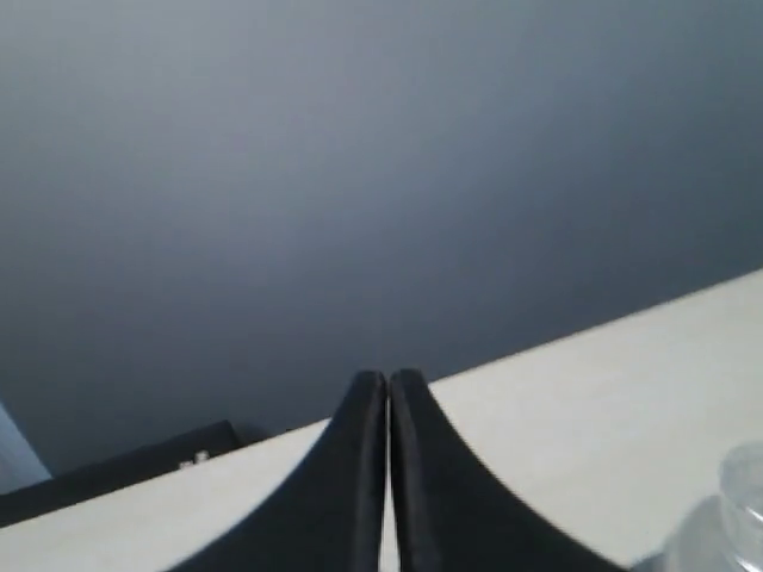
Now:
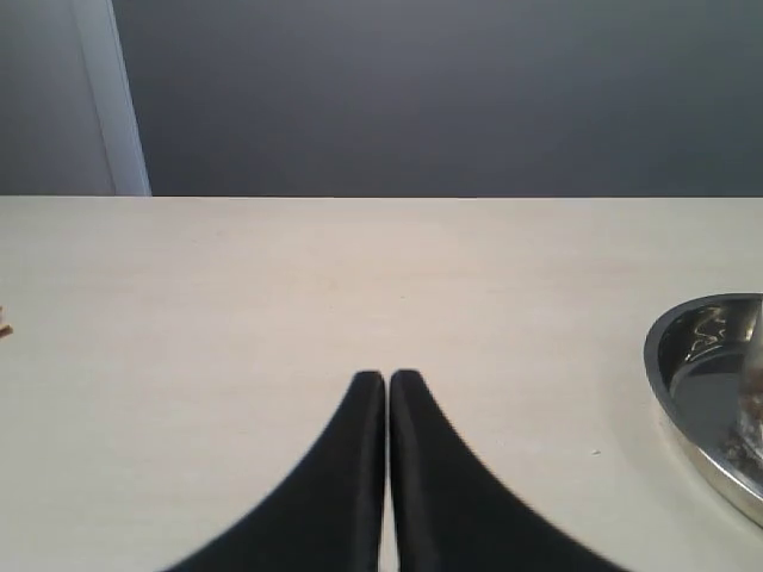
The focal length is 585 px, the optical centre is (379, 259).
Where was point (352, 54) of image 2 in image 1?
[214, 271]
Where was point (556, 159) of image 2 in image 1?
[461, 306]
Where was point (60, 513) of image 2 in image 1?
out of view
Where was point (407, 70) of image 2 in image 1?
[278, 270]
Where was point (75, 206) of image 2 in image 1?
out of view
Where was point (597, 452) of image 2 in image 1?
out of view
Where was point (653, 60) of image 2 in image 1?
[524, 193]
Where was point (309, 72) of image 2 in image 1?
[174, 301]
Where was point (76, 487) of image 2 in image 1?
out of view
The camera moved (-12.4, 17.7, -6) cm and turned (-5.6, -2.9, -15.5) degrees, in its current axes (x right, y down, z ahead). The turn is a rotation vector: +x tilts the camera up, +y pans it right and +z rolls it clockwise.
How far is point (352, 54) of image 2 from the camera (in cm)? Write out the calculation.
Same point in image 1: (214, 271)
Lens distortion: small
With the camera's turn undone = (214, 271) rotated by (5.6, 2.9, 15.5) degrees = (255, 174)
Parallax in y = 174 − 54 = 120 px
Pixels from centre = 174 − 259 = -85 px
Depth = (focal length × move down − pixels from centre × move ahead) ÷ parallax = (585 × 17.7 − (-85) × (-6)) ÷ 120 = (10354.5 − 510) ÷ 120 = 9844.5 ÷ 120 = 82.0 cm
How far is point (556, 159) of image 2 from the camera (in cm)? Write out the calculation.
Same point in image 1: (461, 306)
Lens distortion: small
With the camera's turn undone = (461, 306) rotated by (5.6, 2.9, 15.5) degrees = (483, 274)
Parallax in y = 274 − 159 = 115 px
Pixels from centre = 274 − 259 = 15 px
Depth = (focal length × move down − pixels from centre × move ahead) ÷ parallax = (585 × 17.7 − 15 × (-6)) ÷ 115 = (10354.5 − (-90)) ÷ 115 = 10444.5 ÷ 115 = 90.8 cm
